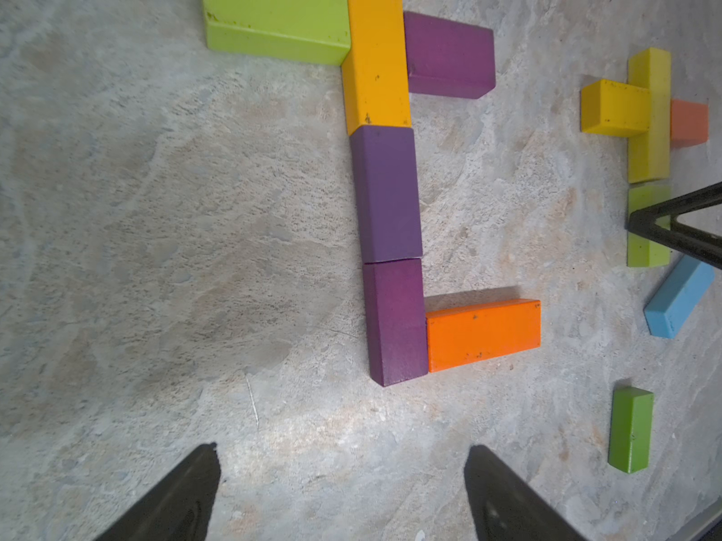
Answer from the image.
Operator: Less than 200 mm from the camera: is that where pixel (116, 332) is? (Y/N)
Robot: Y
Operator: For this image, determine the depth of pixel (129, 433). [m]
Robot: 0.113 m
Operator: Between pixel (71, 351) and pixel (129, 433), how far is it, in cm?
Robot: 3.7 cm
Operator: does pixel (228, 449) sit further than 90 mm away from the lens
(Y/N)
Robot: Y
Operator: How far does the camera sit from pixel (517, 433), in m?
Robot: 0.209 m
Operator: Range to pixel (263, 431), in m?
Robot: 0.136 m
